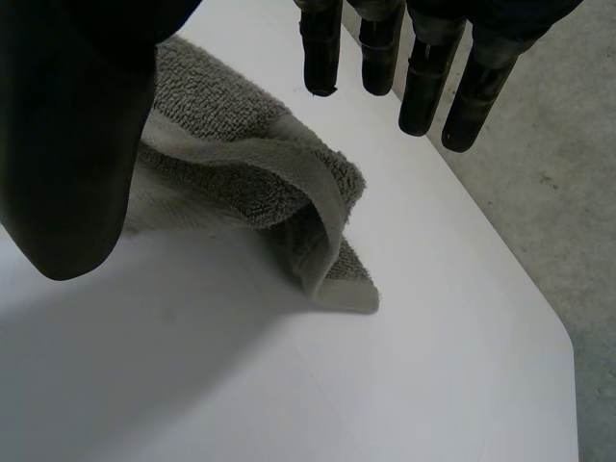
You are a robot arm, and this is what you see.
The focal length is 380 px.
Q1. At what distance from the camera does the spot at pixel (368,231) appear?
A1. 32.9 centimeters

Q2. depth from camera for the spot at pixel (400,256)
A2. 34.1 centimeters

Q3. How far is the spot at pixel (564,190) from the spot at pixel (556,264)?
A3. 12.1 centimeters

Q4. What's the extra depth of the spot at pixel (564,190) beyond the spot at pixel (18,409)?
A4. 46.3 centimeters

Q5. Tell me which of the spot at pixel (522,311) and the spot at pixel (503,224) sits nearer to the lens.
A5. the spot at pixel (522,311)

